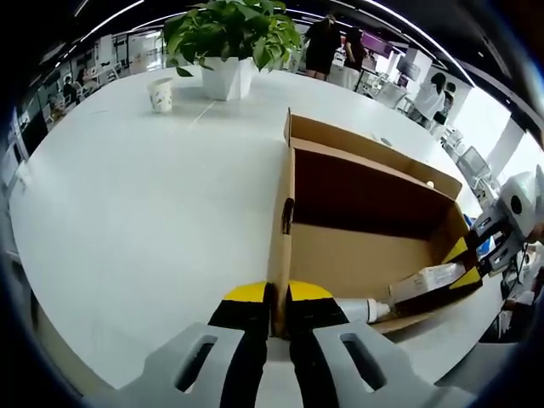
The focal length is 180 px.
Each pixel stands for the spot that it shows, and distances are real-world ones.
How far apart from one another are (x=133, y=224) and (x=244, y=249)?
0.15 m

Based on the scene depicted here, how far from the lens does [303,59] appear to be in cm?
213.0

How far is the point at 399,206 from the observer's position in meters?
0.21

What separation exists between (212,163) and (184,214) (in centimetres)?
9.8

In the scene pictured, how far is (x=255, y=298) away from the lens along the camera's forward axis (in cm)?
8.5

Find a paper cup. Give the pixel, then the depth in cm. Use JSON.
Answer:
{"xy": [160, 95], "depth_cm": 30.5}

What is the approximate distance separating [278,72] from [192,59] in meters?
0.55

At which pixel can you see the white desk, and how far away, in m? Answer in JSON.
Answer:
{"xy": [144, 212], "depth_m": 0.188}

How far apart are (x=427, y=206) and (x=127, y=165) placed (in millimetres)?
498

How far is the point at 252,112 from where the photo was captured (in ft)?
1.27

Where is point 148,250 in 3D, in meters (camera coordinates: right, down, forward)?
(-0.150, 0.056, 0.162)

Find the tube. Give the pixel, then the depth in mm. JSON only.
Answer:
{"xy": [355, 310], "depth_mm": 135}

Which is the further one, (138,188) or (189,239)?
(138,188)

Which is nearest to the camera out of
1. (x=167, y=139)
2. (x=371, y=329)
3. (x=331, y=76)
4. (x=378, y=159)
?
(x=371, y=329)

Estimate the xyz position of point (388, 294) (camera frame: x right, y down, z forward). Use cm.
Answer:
(14.0, 11.8, 17.3)

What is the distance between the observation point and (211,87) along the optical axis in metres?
0.38

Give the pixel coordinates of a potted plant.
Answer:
[229, 38]

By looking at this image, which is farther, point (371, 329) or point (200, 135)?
point (200, 135)

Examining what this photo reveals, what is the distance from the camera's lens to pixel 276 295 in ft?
0.30

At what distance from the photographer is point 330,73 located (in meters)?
2.24

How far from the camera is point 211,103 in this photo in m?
0.40
